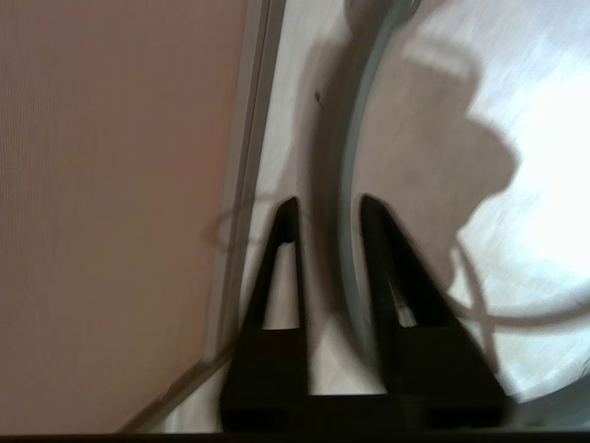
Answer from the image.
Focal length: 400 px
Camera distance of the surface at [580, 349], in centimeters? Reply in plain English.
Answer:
Measured from the camera, the surface at [580, 349] is 29.9 cm away.
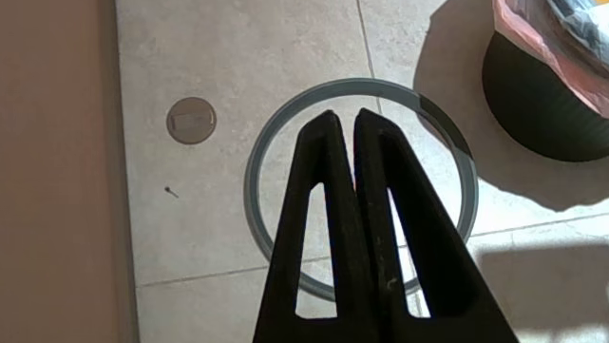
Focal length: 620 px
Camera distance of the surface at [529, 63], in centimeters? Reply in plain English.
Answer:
Measured from the camera, the surface at [529, 63] is 60.4 cm away.
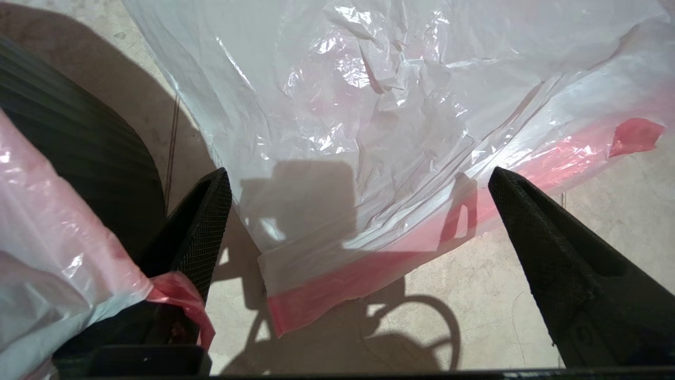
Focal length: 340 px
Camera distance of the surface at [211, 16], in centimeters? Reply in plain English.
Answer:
Measured from the camera, the surface at [211, 16] is 16.9 cm away.
